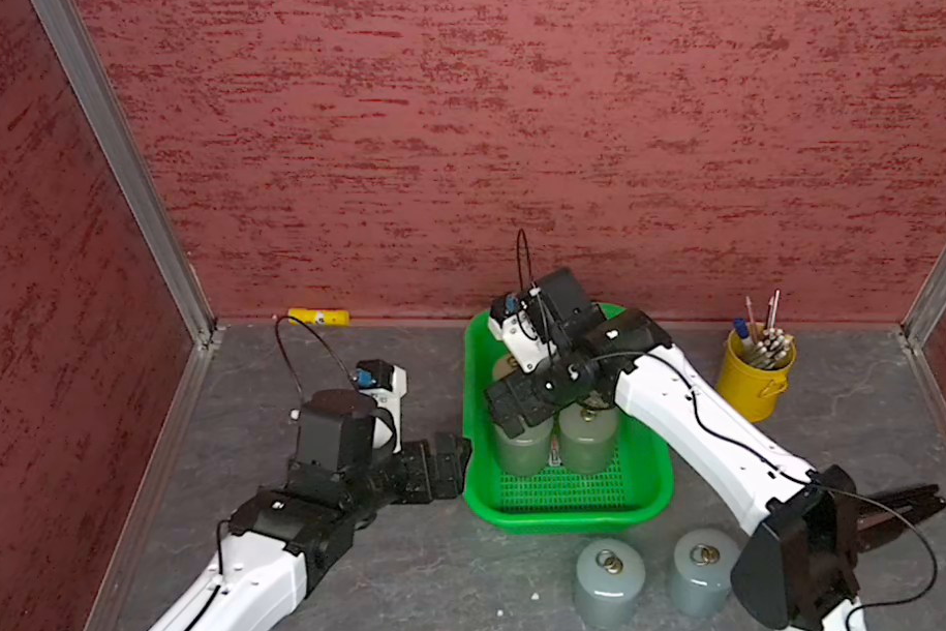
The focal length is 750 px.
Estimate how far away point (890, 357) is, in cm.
120.6
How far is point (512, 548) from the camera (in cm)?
98.2
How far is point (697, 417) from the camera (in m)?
0.63
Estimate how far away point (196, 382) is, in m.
1.20
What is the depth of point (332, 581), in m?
0.95
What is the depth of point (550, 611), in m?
0.92
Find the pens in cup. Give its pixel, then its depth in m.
(767, 347), 0.977 m
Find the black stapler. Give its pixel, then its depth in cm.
(908, 505), 99.8 cm
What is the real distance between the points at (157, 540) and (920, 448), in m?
1.07
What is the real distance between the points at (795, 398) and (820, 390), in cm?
4.6
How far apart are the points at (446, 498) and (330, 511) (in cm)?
16.7
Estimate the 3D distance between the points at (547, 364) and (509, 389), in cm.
5.9
